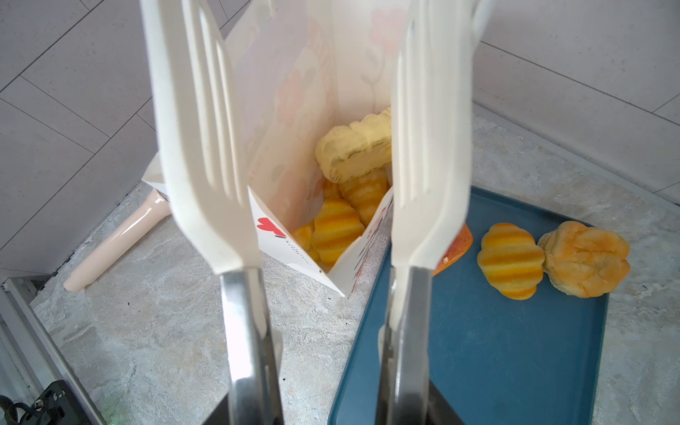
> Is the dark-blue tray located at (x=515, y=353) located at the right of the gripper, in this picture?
Yep
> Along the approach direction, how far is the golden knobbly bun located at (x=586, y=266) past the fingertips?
Approx. 0.165 m
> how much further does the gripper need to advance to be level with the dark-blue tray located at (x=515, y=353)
Approx. 0.138 m
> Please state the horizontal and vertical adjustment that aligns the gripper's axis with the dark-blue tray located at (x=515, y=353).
0.239 m right, 0.177 m down
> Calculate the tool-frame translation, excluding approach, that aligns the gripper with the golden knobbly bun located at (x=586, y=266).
0.304 m right, 0.073 m down
